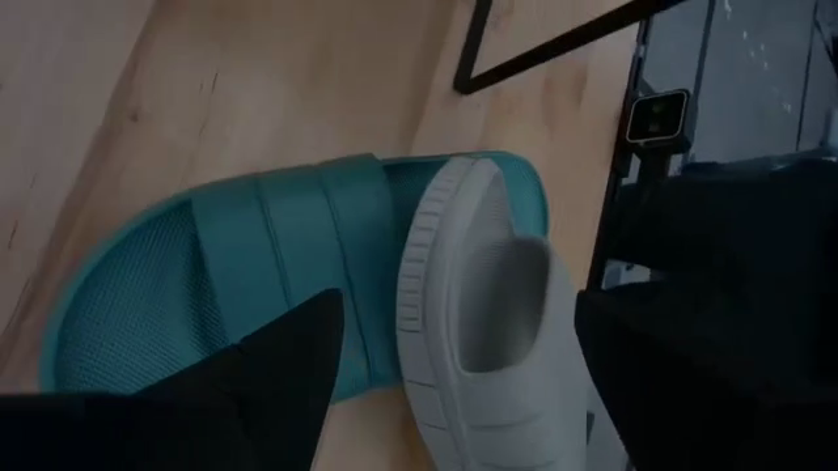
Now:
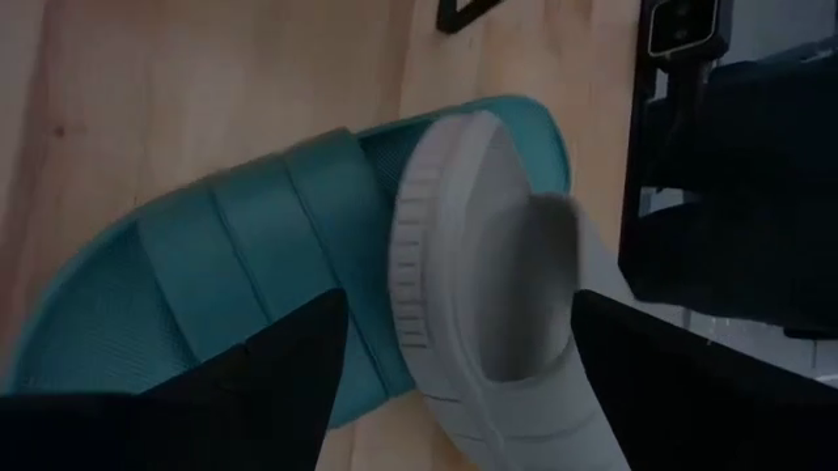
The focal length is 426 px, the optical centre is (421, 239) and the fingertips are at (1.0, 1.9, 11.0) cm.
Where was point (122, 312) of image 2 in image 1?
[158, 276]
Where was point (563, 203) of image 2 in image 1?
[540, 247]
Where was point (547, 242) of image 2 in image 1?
[523, 272]
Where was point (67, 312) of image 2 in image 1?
[113, 268]
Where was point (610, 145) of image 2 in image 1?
[586, 209]
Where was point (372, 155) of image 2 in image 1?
[392, 179]
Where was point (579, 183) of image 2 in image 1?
[555, 233]
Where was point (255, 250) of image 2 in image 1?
[287, 240]
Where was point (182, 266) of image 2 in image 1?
[223, 242]
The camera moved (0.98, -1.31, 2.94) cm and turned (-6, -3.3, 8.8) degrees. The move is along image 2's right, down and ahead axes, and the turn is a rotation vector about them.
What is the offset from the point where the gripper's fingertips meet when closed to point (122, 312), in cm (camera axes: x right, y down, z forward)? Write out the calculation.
Match in image 1: (158, 276)
Lens distortion: small
With the camera's turn undone = (158, 276) rotated by (6, 3.3, -8.8) degrees = (198, 267)
Disparity in x = 198 - 122 = 76 px
Pixels from centre = 198 - 421 = -223 px
Depth = (focal length × move right - pixels from centre × move ahead) / disparity = (426 × 0.98 - (-223) × 2.94) / 76 = (417.48 - (-655.62)) / 76 = 1073.1 / 76 = 14.1 cm
Right of the camera = (x - centre x) × depth / focal length = (122 - 421) × 14.1 / 426 = -9.9 cm
Down from the camera = (y - centre y) × depth / focal length = (312 - 239) × 14.1 / 426 = 2.4 cm
Offset = (right, down, depth) - fingertips = (-9.9, 2.4, 14.1) - (1.0, 1.9, 11.0) = (-10.9, 0.5, 3.1) cm
Would closing now pinch that exact spot? no
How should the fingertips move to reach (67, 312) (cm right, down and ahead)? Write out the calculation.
Match in image 1: (113, 268)
Lens distortion: small
With the camera's turn undone = (113, 268) rotated by (6, 3.3, -8.8) degrees = (155, 266)
Disparity in x = 155 - 67 = 88 px
Pixels from centre = 155 - 421 = -266 px
Depth = (focal length × move right - pixels from centre × move ahead) / disparity = (426 × 0.98 - (-266) × 2.94) / 88 = (417.48 - (-782.04)) / 88 = 1199.52 / 88 = 13.6 cm
Right of the camera ≈ -11.5 cm
Down from the camera ≈ 2.4 cm
Offset = (right, down, depth) - fingertips = (-11.5, 2.4, 13.6) - (1.0, 1.9, 11.0) = (-12.5, 0.5, 2.6) cm
Would closing now pinch that exact spot? no
